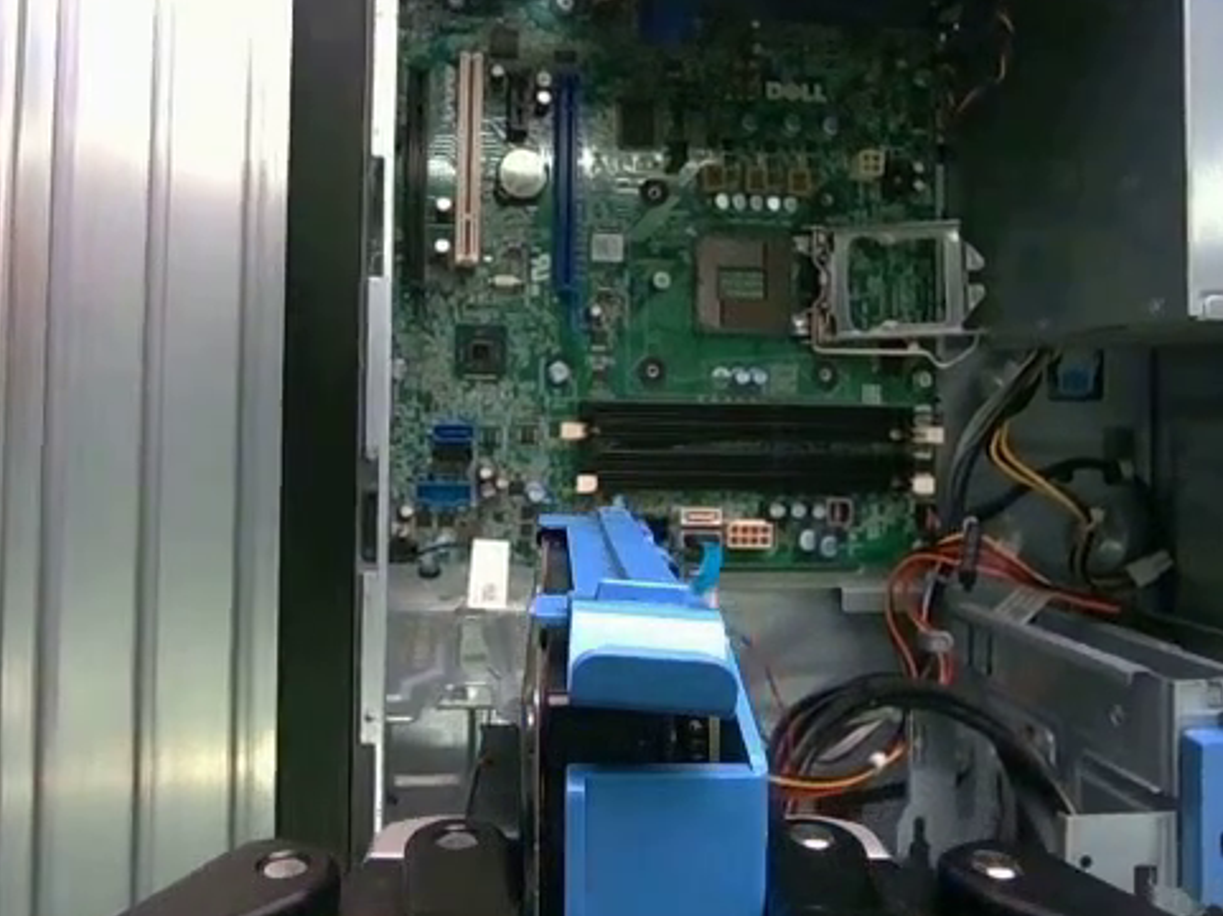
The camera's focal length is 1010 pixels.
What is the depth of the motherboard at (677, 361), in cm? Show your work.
Physical size ~ 21.5 cm
Opposite edges: (672, 545), (686, 36)
Size in pixels = sqrt((686 - 672)**2 + (545 - 36)**2) = 509 px
Depth = focal length * physical size / size in pixels = 1010 * 21.5 / 509 = 42.7 cm
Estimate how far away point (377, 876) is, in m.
0.108
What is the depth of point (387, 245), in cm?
26.2
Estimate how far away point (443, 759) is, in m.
0.422
